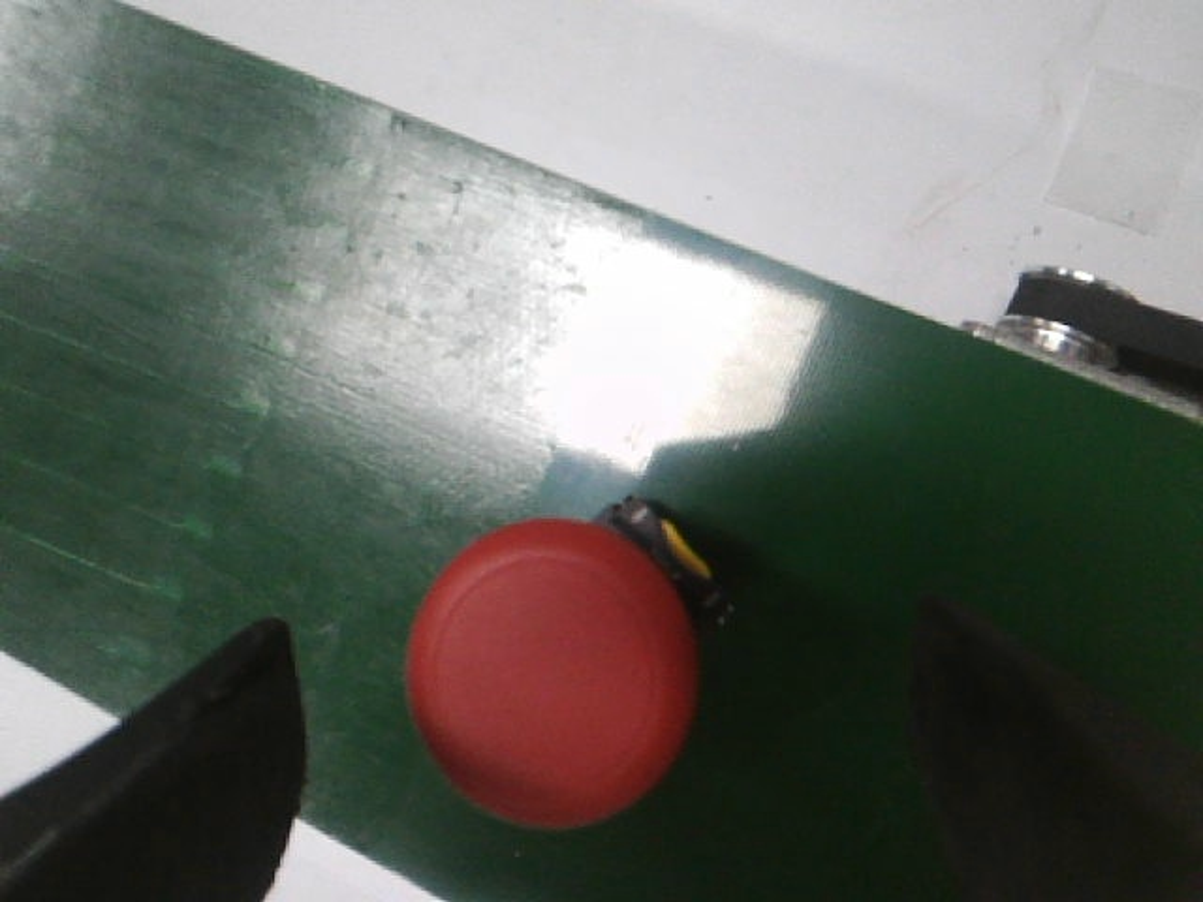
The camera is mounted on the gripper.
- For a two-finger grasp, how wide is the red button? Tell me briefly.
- Something like 3.7 centimeters.
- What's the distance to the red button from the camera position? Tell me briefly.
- Close to 11.3 centimeters.
